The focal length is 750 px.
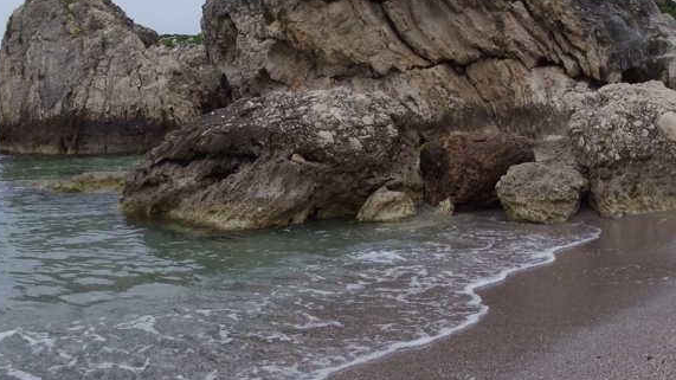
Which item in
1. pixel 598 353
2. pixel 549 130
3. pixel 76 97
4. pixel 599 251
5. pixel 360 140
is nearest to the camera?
pixel 598 353

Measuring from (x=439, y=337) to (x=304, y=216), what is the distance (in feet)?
21.2

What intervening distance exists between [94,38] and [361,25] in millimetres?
14599

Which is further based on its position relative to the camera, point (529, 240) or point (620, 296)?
point (529, 240)

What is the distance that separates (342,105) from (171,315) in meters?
6.64

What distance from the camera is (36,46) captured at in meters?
29.5

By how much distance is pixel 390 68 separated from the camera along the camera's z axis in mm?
18322

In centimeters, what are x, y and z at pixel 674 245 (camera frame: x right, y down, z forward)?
(396, 66, 884)

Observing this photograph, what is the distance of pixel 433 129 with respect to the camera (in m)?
18.2

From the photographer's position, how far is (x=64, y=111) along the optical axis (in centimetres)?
2809

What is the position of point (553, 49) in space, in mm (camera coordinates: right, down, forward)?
(4911, -3211, 17102)

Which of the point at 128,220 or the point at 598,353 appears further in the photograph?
the point at 128,220

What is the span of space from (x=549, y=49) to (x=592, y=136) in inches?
221

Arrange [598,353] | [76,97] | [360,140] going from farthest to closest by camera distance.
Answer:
1. [76,97]
2. [360,140]
3. [598,353]

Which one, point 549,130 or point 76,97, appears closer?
point 549,130

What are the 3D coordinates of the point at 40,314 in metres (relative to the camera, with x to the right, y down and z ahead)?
(-2.85, 1.19, 7.24)

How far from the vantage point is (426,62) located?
18.1 m

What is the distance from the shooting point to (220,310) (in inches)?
283

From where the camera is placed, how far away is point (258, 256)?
9786mm

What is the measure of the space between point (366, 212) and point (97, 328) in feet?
20.4

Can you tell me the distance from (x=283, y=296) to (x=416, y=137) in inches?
427

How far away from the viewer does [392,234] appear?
36.1ft

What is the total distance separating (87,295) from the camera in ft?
25.9
